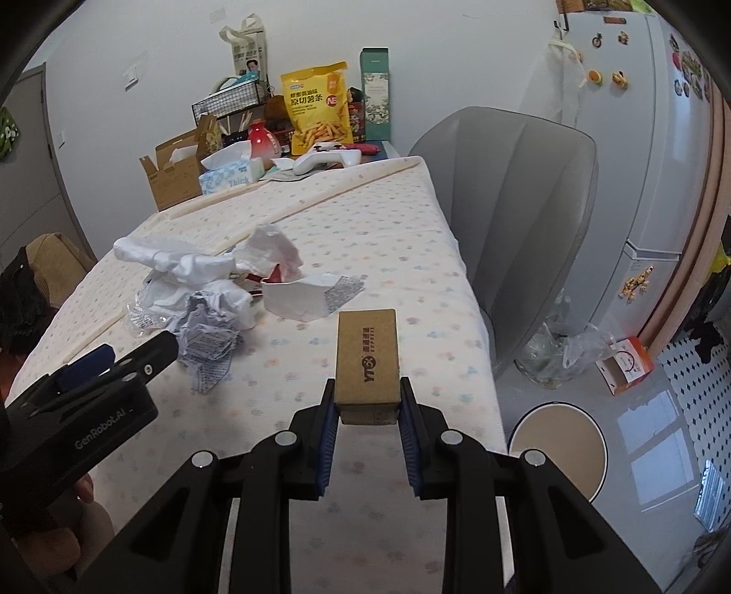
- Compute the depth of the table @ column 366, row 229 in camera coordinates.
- 33.8 centimetres
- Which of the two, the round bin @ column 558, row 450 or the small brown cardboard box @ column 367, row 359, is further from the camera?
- The round bin
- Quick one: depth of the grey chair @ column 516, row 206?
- 48.1 centimetres
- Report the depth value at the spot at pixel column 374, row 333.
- 11.9 centimetres
